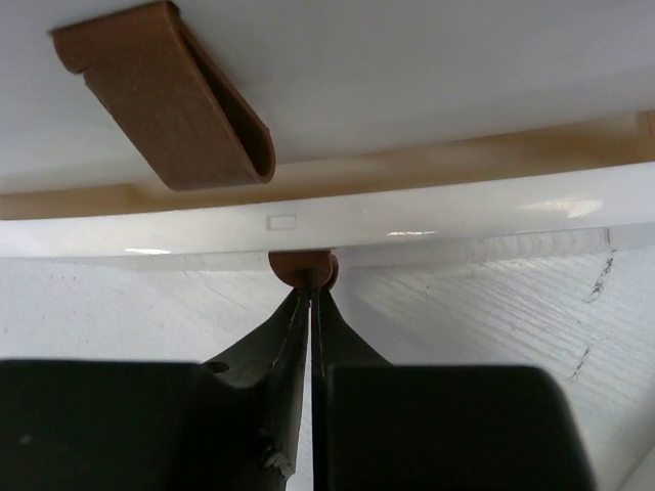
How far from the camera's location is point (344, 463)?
0.095 feet

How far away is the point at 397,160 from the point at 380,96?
0.036 m

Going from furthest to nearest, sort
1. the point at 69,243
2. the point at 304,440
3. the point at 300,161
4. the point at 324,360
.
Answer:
the point at 69,243, the point at 300,161, the point at 324,360, the point at 304,440

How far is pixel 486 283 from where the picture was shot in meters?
0.162

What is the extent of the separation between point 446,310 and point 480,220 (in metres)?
0.075

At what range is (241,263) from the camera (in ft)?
0.642

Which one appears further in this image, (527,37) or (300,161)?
(300,161)

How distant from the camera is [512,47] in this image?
0.214 ft

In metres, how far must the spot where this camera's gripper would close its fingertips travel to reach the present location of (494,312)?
0.074

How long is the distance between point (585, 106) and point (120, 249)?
13.0cm

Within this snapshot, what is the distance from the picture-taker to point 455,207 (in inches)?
3.93

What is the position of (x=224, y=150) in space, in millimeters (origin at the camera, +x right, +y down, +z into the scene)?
(-18, -17, 69)

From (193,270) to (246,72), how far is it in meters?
0.152

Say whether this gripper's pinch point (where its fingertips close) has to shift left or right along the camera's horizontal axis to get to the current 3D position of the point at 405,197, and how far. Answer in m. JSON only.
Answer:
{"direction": "right", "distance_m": 0.026}

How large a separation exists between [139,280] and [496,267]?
6.93 inches

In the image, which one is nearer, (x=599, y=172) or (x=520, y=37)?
(x=520, y=37)

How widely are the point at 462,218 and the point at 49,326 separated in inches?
9.32

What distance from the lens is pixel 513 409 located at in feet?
0.103

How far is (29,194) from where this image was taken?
0.136 m

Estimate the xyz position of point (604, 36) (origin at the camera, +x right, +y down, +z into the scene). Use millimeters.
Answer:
(44, -35, 64)

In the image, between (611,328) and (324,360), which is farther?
(611,328)

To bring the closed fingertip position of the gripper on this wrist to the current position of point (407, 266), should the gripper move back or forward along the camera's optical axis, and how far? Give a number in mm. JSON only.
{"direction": "forward", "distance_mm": 23}

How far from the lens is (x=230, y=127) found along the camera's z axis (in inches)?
2.60

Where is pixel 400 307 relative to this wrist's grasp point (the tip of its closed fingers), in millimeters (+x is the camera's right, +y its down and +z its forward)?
(37, 7, 22)

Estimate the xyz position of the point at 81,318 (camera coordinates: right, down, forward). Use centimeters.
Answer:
(-13.7, 3.7, 22.1)

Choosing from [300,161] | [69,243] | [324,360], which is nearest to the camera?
[324,360]

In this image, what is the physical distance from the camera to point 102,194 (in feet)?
0.432
